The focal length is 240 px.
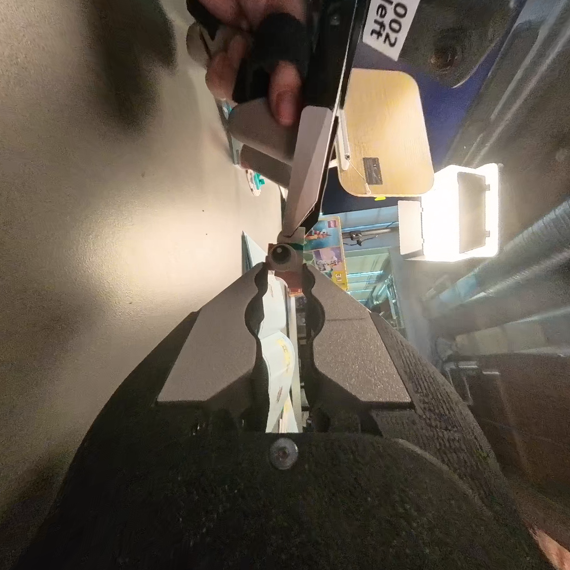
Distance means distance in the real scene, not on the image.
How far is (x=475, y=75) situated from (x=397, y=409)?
2028 millimetres

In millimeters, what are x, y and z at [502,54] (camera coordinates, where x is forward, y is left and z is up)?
(1253, -1130, 1193)

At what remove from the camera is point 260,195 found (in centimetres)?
39.0

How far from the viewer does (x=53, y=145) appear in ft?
0.266

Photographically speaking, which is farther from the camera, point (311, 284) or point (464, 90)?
point (464, 90)

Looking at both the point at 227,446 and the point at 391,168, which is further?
the point at 391,168

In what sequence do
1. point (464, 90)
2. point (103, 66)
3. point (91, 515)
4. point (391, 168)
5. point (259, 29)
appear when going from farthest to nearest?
1. point (464, 90)
2. point (391, 168)
3. point (259, 29)
4. point (103, 66)
5. point (91, 515)

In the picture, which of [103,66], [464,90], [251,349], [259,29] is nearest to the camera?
[251,349]

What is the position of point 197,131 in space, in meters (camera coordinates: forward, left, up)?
(0.189, 0.067, 0.119)

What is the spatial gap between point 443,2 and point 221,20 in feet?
0.422

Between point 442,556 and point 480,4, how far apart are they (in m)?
0.231

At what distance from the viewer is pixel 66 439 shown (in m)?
0.076

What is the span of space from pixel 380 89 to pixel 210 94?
0.582 meters

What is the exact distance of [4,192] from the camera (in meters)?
0.067

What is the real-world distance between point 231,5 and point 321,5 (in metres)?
0.059

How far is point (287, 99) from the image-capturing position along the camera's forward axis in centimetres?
12.4

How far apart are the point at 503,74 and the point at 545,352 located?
94.40 inches

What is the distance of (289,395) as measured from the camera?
462 mm

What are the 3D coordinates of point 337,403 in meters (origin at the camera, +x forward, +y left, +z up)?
(0.068, -0.015, -0.033)

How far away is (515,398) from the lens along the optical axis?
3072 mm

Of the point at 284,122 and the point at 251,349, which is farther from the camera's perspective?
the point at 284,122

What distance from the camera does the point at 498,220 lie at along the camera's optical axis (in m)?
0.543

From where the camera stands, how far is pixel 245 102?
136 mm
